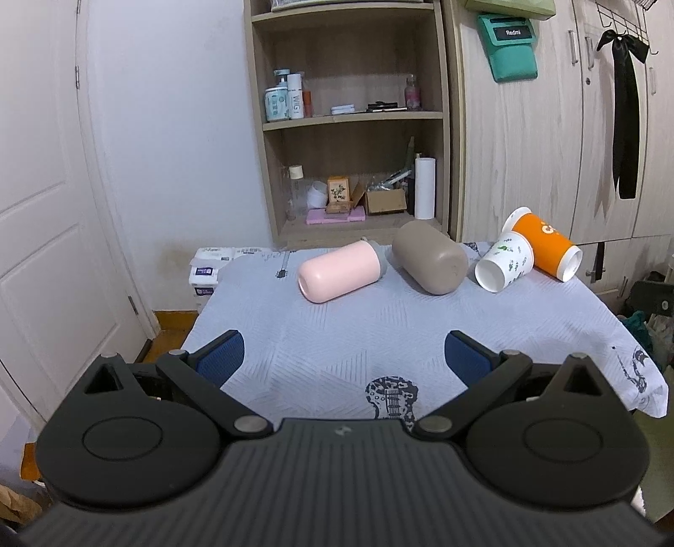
whats closer to the camera the point at (185,43) or the point at (392,386) The point at (392,386).
Which object, the point at (407,398) or the point at (90,248), has more distance to the camera? The point at (90,248).
Please tell me the depth of the point at (346,231) as seen from the camera. Around 34 inches.
